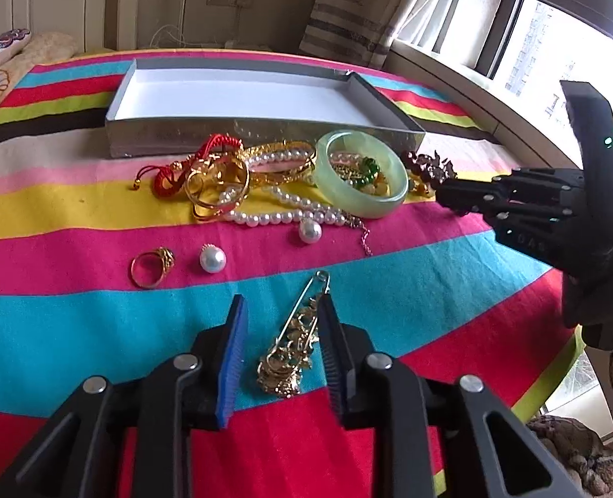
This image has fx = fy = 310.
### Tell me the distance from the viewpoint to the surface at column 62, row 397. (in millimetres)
approximately 90mm

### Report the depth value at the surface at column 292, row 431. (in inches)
approximately 4.5in

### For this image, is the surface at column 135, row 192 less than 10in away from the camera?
yes

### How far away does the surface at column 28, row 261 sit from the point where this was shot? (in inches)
approximately 4.8in

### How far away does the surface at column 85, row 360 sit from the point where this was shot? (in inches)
approximately 4.1in

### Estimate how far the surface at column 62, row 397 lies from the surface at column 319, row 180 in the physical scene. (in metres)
approximately 0.197m

